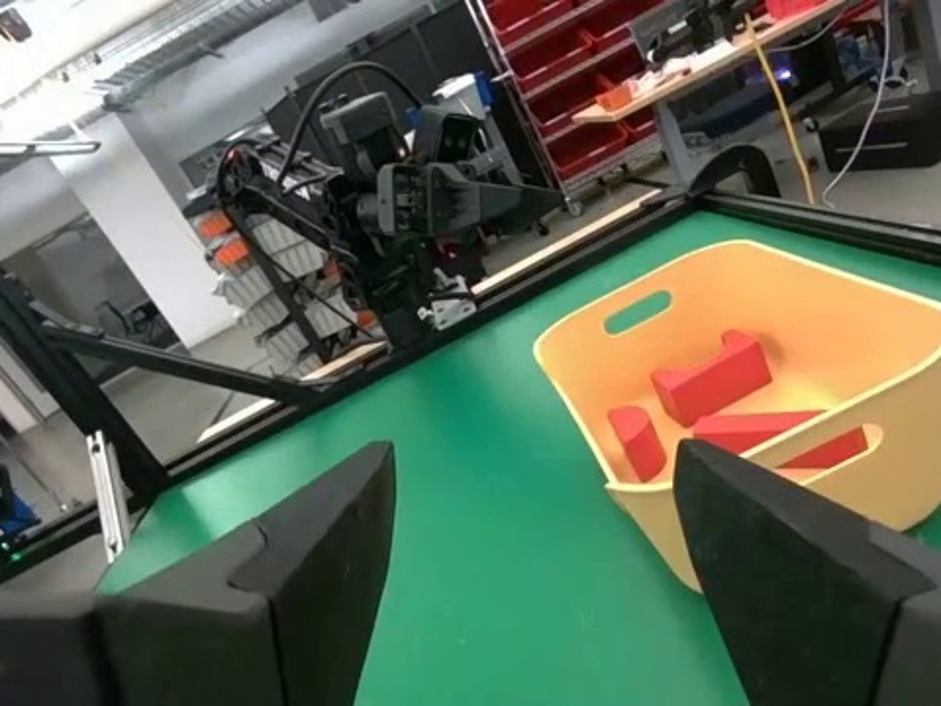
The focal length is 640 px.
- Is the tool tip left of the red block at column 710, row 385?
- Yes.
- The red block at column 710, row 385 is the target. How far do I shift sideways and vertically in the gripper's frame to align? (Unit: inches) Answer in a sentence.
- It's 5.0 inches to the right and 3.4 inches down.
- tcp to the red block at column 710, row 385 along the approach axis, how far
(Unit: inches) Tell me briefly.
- Around 9.4 inches to go.
